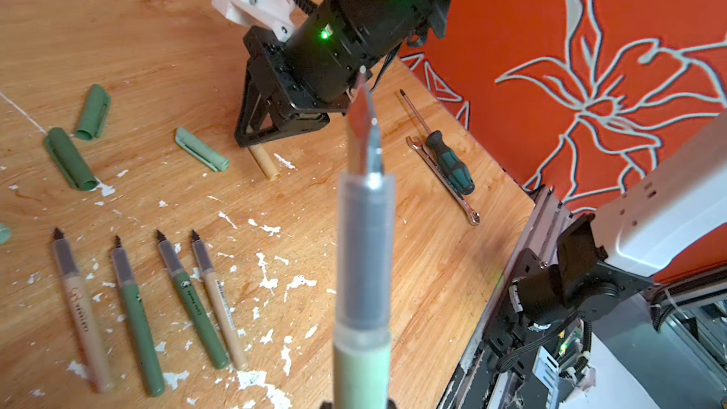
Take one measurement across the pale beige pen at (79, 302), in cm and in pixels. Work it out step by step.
Actual span ≈ 12.4 cm
Edges: (56, 227), (107, 391)
Apparent span = √((107 - 56)² + (391 - 227)²) = 172 px
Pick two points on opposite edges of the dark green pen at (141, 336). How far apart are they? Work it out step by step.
Actual span ≈ 12.3 cm
Edges: (115, 239), (158, 395)
Apparent span = √((158 - 115)² + (395 - 239)²) = 162 px
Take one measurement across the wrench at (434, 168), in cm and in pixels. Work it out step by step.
Actual span ≈ 16.8 cm
Edges: (409, 136), (478, 223)
Apparent span = √((478 - 409)² + (223 - 136)²) = 111 px
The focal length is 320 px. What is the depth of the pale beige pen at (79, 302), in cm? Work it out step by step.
Distance from the camera = focal length × actual span / apparent span = 320 × 12.4 / 172 = 23.1 cm
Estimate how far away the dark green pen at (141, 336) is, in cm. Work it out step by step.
Distance from the camera = focal length × actual span / apparent span = 320 × 12.3 / 162 = 24.3 cm
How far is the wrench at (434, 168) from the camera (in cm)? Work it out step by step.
Distance from the camera = focal length × actual span / apparent span = 320 × 16.8 / 111 = 48.4 cm
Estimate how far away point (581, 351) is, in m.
0.458
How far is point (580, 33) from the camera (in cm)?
52.4
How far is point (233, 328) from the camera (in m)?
0.269
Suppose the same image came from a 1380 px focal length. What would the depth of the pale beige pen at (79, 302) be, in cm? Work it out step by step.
Distance from the camera = focal length × actual span / apparent span = 1380 × 12.4 / 172 = 99.5 cm
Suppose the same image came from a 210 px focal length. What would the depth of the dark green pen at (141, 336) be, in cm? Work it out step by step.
Distance from the camera = focal length × actual span / apparent span = 210 × 12.3 / 162 = 15.9 cm
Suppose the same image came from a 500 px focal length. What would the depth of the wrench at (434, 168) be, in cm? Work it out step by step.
Distance from the camera = focal length × actual span / apparent span = 500 × 16.8 / 111 = 75.7 cm
